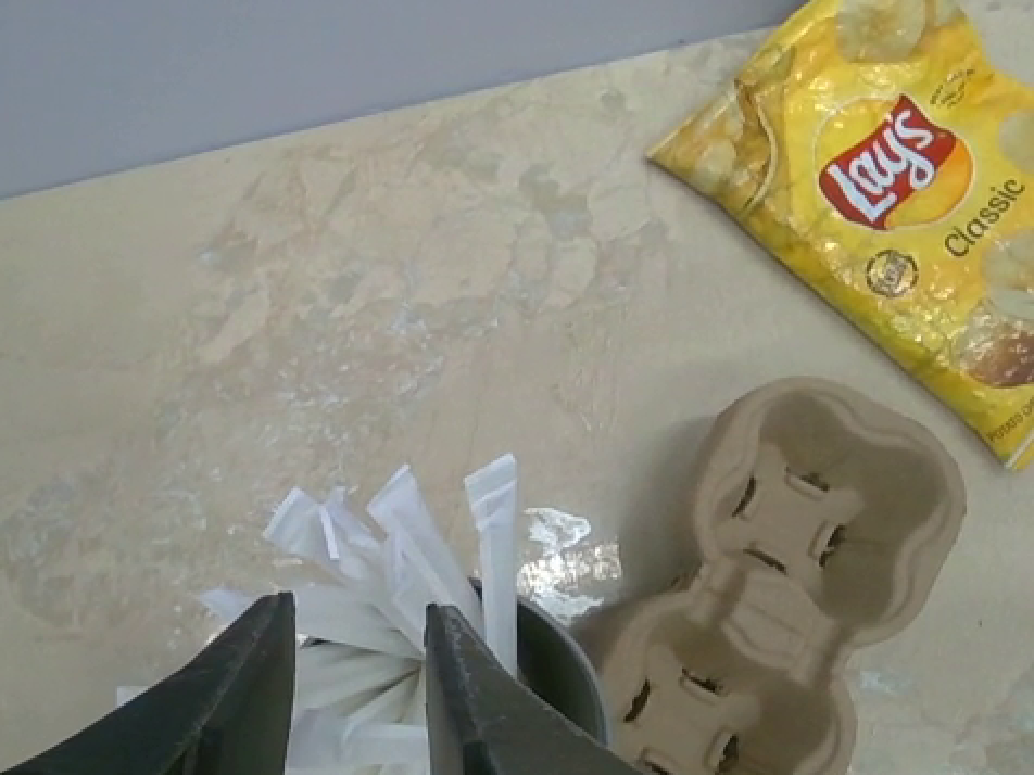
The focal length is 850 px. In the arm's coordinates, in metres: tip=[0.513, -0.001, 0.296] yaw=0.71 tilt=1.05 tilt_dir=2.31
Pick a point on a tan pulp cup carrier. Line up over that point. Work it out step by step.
Tan pulp cup carrier: pixel (828, 506)
Spot straight below the gripper: (389, 628)
Error right in the picture ≈ 0.198 m
Error up in the picture ≈ 0.060 m
Picture right, in the arm's axes = (cos(yaw), sin(yaw)) = (cos(0.71), sin(0.71)) = (0.758, 0.652)
Picture up, in the arm's axes = (-sin(yaw), cos(yaw)) = (-0.652, 0.758)
Move = error right * picture right + error up * picture up = 0.198 * (0.758, 0.652) + 0.060 * (-0.652, 0.758) = (0.111, 0.175) m
New position = tip + move = (0.513, -0.001) + (0.111, 0.175) = (0.624, 0.174) m
Distance to move = sqrt(0.111^2 + 0.175^2) = 0.207 m
Lined up to begin with (within 0.02 m)? 0.207 >= 0.02, so no
